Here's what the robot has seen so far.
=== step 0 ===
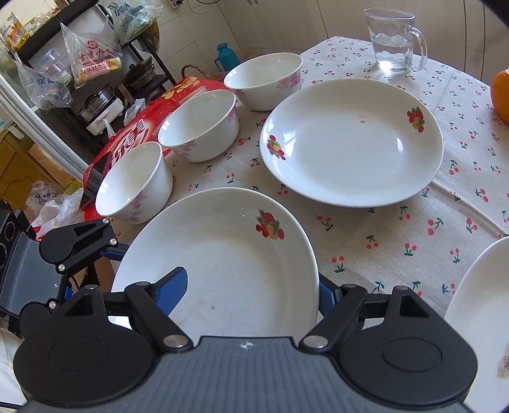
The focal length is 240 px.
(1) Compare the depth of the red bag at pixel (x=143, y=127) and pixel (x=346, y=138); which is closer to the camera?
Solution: Pixel (x=346, y=138)
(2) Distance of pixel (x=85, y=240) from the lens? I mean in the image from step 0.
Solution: 7.7 inches
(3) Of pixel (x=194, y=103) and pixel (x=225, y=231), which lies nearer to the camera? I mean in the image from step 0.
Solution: Pixel (x=225, y=231)
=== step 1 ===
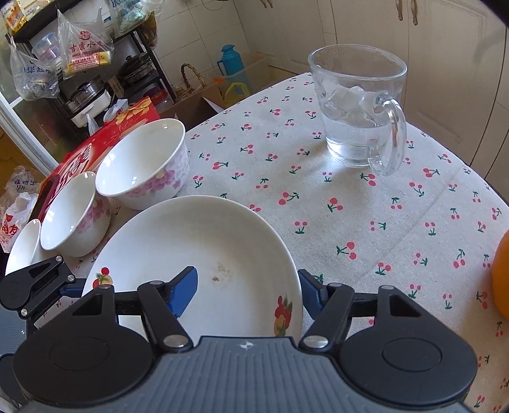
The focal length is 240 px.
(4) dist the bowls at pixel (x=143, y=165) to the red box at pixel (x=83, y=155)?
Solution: 13.8 inches
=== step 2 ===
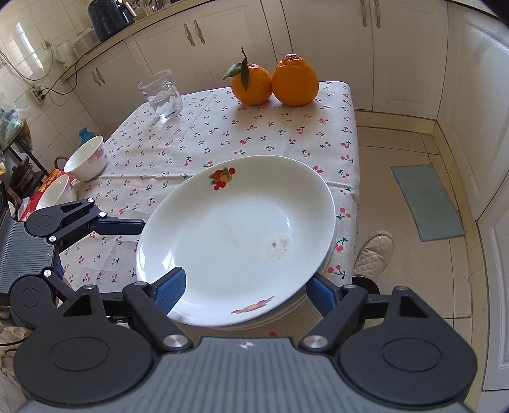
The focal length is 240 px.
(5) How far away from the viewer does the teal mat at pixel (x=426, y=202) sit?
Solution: 29.6 inches
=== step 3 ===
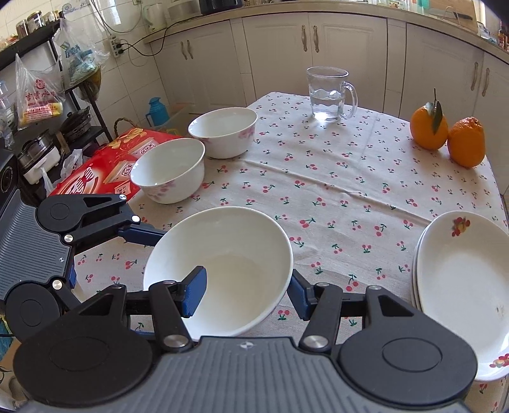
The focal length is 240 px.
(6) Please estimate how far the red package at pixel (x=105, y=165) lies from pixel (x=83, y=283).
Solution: 14.1 inches
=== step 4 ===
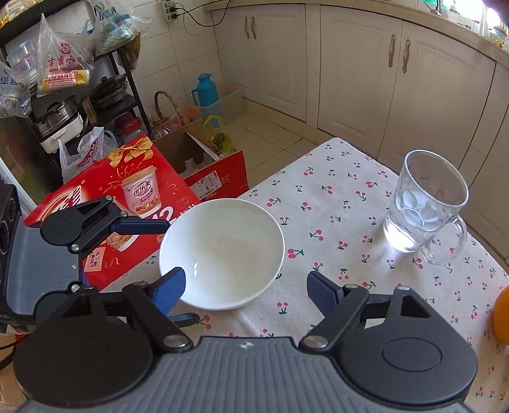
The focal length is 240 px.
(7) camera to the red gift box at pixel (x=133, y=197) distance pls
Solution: 14.5 inches
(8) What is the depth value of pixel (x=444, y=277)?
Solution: 7.9 inches
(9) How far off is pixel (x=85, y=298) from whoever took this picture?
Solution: 2.9 inches
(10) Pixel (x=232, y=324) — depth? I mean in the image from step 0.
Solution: 5.7 inches
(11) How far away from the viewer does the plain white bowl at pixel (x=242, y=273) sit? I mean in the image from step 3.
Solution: 6.7 inches
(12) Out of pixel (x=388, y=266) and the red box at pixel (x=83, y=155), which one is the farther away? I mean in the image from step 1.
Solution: The red box at pixel (x=83, y=155)
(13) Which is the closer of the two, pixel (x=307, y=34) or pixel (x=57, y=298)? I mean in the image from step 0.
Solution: Pixel (x=57, y=298)
